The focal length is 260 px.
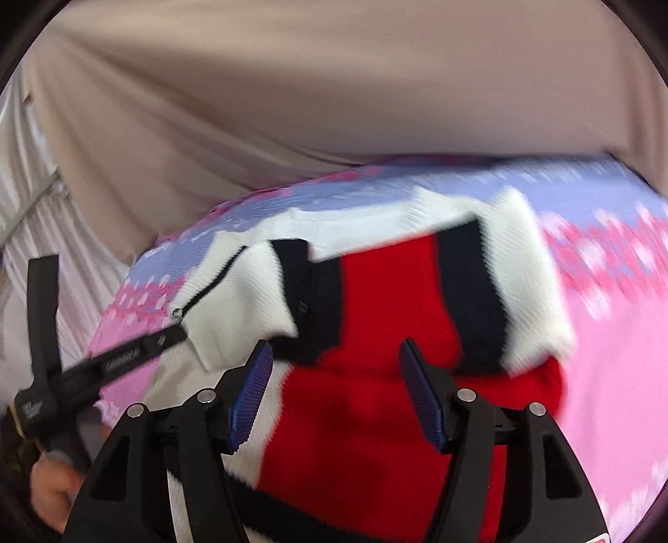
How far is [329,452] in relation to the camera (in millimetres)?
152

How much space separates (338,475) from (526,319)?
6.80 inches

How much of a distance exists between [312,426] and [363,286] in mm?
131

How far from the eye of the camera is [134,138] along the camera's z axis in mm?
401

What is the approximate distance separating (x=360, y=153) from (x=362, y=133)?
53 mm

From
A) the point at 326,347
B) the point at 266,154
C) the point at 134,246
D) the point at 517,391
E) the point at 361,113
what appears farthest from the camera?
the point at 134,246

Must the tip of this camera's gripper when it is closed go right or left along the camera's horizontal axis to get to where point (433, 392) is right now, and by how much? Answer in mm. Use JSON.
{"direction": "right", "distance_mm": 32}

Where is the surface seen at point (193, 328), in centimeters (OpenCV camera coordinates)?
(-16.4, 5.9, 26.9)

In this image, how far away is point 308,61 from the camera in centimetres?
22.8

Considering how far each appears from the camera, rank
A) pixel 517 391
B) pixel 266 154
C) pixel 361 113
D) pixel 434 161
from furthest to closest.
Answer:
pixel 266 154, pixel 434 161, pixel 361 113, pixel 517 391

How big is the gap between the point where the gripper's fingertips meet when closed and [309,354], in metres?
0.091

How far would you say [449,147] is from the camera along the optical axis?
1.015 feet

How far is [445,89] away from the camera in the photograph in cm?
22.2

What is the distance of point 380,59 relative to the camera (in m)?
0.209

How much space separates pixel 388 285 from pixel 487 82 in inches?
10.51

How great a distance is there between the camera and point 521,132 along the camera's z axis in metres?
0.231

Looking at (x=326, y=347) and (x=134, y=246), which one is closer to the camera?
(x=326, y=347)

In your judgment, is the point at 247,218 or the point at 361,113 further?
the point at 247,218

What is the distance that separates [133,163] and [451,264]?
70.9 centimetres

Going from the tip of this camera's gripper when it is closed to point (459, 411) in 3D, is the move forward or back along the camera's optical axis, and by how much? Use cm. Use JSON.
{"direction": "back", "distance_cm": 6.4}

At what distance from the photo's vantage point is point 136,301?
47.0 cm

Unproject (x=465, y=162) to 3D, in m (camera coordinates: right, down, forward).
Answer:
(0.198, -0.172, 0.321)

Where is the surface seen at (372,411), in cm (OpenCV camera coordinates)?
(2.8, 9.3, 16.2)

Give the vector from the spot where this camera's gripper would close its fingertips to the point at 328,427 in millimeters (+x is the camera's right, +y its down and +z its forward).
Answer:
(-4, 72, 36)

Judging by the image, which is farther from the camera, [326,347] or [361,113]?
[361,113]

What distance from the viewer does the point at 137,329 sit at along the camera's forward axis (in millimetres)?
392

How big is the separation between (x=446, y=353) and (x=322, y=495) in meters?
0.135
